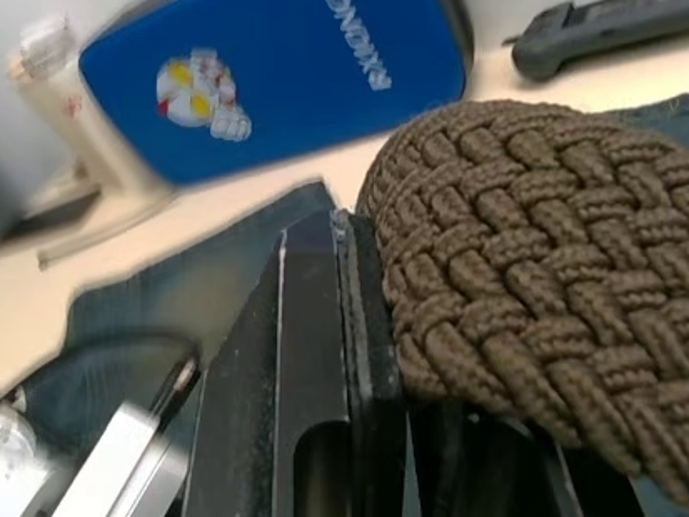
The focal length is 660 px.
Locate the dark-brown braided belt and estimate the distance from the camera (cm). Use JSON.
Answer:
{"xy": [608, 281], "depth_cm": 6.2}

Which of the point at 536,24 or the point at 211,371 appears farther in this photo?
the point at 536,24

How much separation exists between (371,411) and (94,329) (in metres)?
0.558

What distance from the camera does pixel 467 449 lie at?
64mm

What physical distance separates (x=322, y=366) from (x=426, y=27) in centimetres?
51.9

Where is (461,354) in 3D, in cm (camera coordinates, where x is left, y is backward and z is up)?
(-1.1, -6.1, -0.9)

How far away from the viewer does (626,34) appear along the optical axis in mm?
517

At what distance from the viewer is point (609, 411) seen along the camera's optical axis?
5.7cm

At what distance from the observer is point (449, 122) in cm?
7.9

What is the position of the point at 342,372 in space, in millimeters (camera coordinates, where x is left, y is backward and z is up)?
(0, -62, -11)

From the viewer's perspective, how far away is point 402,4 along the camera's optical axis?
52.6 cm

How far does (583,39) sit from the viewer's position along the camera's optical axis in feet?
1.741

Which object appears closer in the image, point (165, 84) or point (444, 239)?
point (444, 239)

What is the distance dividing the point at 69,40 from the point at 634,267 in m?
0.759

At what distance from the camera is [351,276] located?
0.072m

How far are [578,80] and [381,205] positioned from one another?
1.705 ft

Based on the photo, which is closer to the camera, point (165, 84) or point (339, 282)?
point (339, 282)

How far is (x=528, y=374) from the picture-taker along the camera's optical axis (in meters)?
0.059
